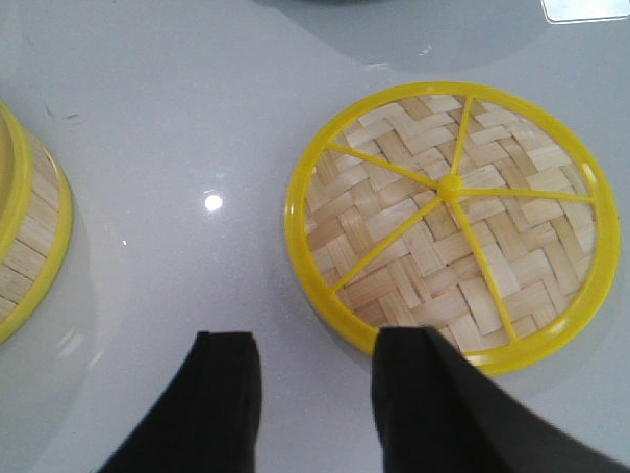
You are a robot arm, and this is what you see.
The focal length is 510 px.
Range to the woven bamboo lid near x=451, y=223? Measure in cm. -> 32.8 cm
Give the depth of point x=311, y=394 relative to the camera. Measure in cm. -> 32.8 cm
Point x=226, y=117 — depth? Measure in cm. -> 42.7 cm
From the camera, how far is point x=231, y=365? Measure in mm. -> 98 mm
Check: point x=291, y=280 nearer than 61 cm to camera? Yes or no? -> Yes
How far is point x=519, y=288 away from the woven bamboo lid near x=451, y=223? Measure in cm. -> 5.6 cm
